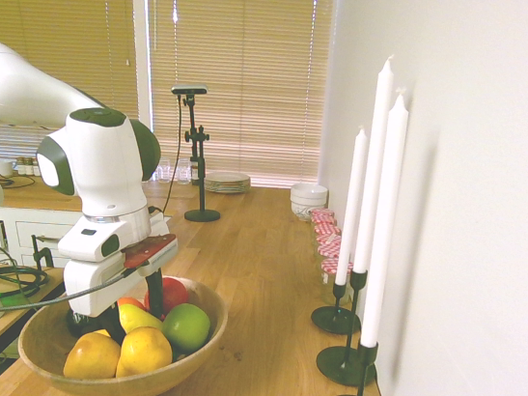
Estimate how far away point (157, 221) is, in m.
0.608
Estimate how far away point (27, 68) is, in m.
0.640
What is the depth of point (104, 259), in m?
0.495
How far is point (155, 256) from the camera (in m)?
0.611
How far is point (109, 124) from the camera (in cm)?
46.9
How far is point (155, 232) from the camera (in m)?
0.603
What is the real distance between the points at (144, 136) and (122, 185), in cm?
13.8
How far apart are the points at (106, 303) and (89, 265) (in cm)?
7.0
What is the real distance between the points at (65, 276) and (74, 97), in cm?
34.0
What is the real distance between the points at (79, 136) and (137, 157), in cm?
7.3
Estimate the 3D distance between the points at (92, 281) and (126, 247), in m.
0.073
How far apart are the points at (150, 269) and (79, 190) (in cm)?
16.2
